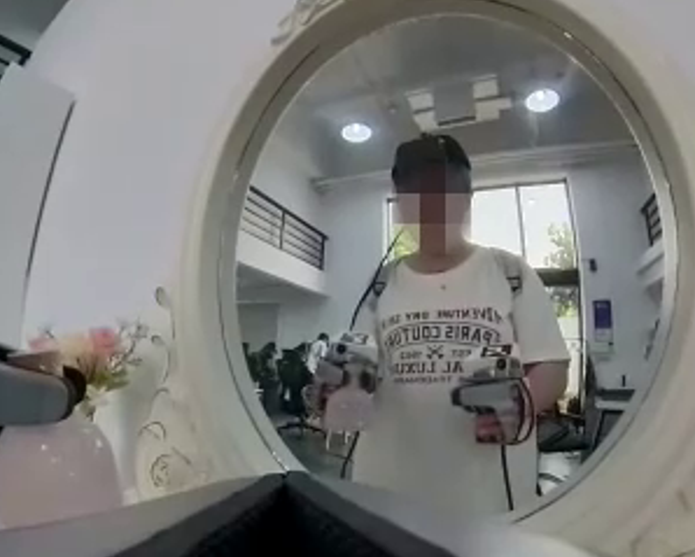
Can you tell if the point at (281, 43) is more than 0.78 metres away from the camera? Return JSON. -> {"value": false}
